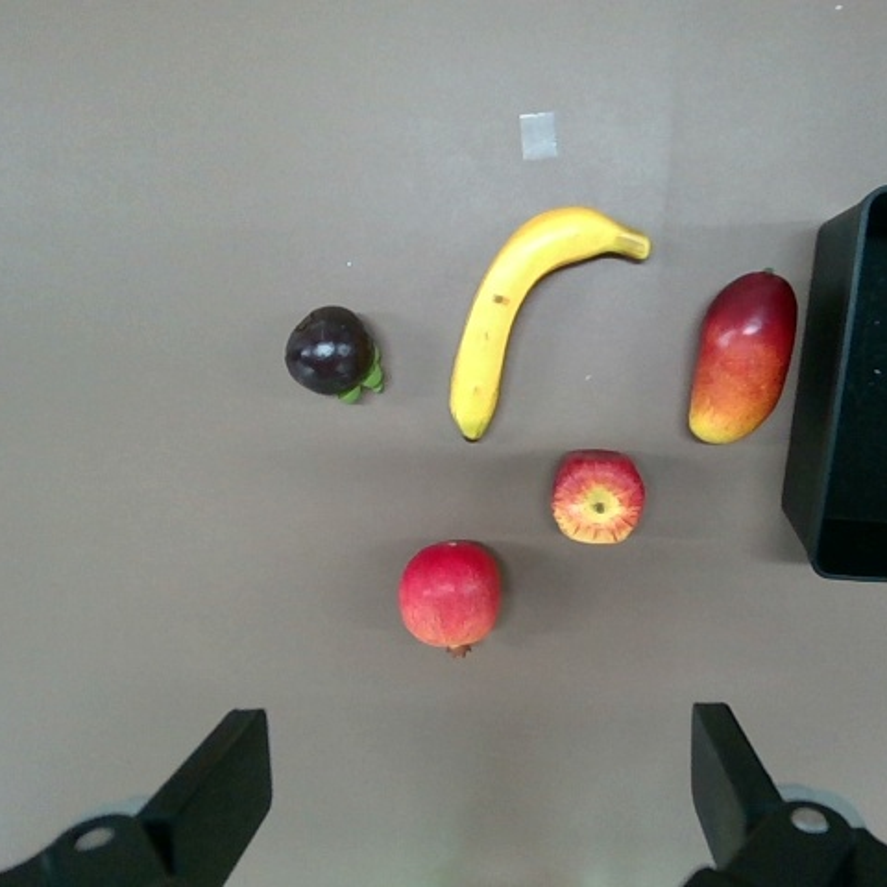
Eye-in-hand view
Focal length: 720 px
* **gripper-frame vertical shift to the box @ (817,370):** Up 88 mm
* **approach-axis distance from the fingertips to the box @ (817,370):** 319 mm
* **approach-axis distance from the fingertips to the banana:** 342 mm
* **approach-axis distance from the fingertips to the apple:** 331 mm
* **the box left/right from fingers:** Right 200 mm
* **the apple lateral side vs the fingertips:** Right
